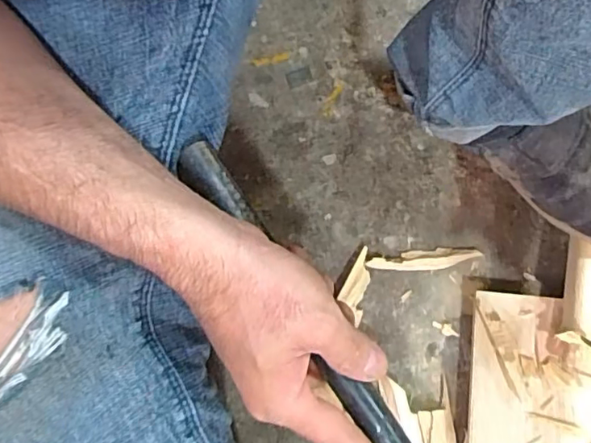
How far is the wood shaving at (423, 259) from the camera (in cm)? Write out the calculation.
Opposite edges: (364, 265), (482, 255)
Actual size ≈ 10.8 cm
Apparent size = √((482 - 364)² + (265 - 255)²) = 118 px
Focal length ≈ 570 px
Depth = focal length × actual size / apparent size = 570 × 10.8 / 118 = 52.2 cm
